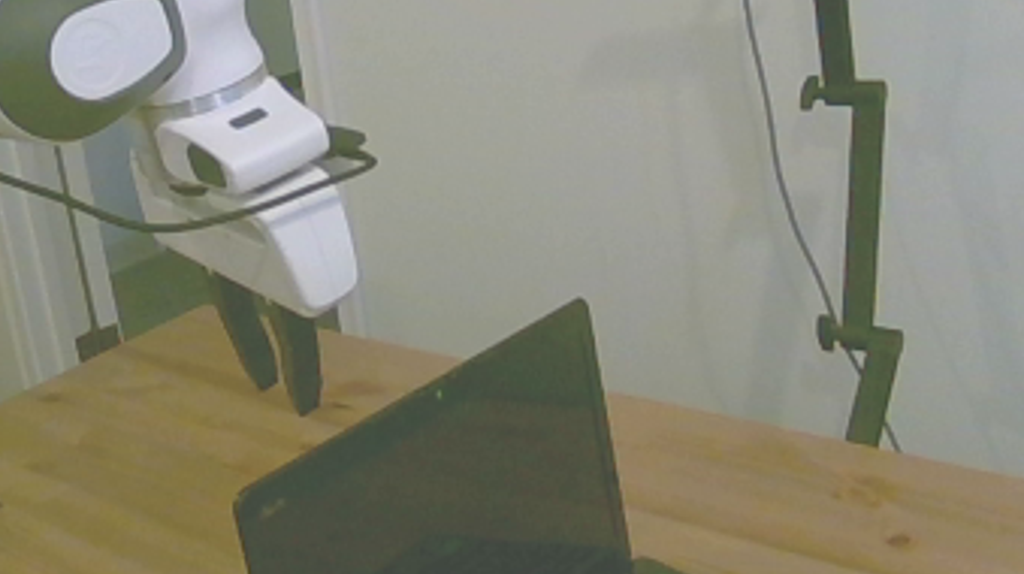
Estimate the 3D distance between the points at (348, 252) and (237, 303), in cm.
14.1
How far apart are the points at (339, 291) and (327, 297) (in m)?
0.008
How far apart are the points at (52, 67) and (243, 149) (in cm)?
11.1
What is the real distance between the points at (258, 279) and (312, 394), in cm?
9.6
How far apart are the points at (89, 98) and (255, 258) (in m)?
0.147
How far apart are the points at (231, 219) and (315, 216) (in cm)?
7.1
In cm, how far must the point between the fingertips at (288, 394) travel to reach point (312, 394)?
3.8
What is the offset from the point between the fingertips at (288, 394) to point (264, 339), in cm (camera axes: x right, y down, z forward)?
-1.7, -3.3, 1.2
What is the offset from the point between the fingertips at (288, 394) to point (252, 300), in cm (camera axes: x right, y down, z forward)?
-2.3, -6.0, 0.1
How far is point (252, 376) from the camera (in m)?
0.779
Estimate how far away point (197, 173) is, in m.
0.644
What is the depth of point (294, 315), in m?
0.700
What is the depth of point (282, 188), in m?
0.633
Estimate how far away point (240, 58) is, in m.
0.654
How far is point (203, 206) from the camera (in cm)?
70.9
